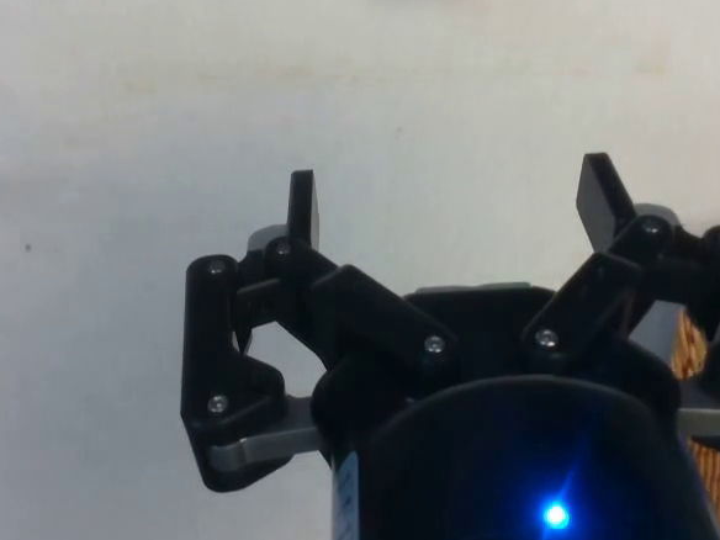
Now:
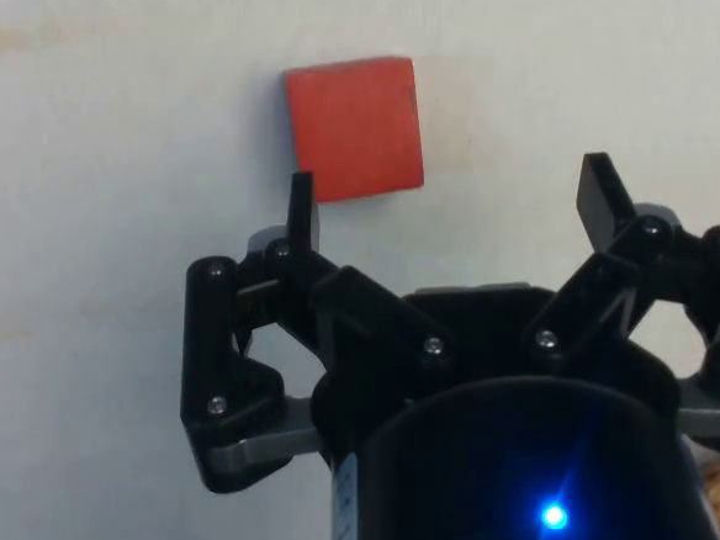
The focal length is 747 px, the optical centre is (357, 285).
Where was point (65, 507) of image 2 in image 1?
[179, 254]
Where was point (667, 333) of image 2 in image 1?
[711, 133]
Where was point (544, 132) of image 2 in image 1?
out of view
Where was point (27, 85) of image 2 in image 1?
out of view
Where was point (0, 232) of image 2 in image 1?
out of view
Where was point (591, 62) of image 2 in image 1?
out of view
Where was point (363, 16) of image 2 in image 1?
out of view
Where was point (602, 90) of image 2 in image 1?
out of view
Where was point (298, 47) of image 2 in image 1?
out of view
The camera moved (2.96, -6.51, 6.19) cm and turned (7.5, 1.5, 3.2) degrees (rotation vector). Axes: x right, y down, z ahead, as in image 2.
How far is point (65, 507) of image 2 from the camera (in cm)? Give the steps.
In image 1: (179, 254)
Lens distortion: small
With the camera's turn undone = (179, 254) rotated by (-7.5, -1.5, -3.2) degrees = (159, 363)
Shift in y = 363 − 507 = -144 px
Pixels from centre = 363 − 285 = 78 px
Depth = (focal length × move down − pixels from centre × move ahead) / shift = (747 × (-6.51) − 78 × 6.19) / (-144) = (-4862.97 − 482.82) / (-144) = -5345.79 / (-144) = 37.1 cm
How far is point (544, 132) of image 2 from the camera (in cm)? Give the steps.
In image 1: out of view, so can't triangulate
Estimated depth ≈ 34.9 cm
